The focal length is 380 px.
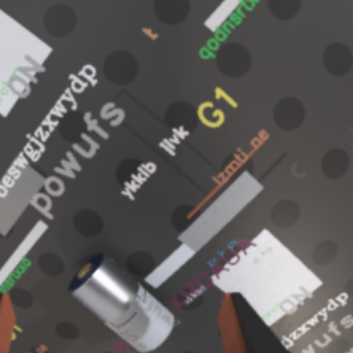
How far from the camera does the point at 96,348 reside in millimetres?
205

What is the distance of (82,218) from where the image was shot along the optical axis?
176 mm

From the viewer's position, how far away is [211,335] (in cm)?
20.1

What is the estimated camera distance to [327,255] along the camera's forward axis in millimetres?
183

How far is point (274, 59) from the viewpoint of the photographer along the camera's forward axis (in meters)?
0.152

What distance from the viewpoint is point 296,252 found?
183 millimetres

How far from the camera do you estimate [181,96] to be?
0.157 m

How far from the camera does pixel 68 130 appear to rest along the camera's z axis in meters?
0.161
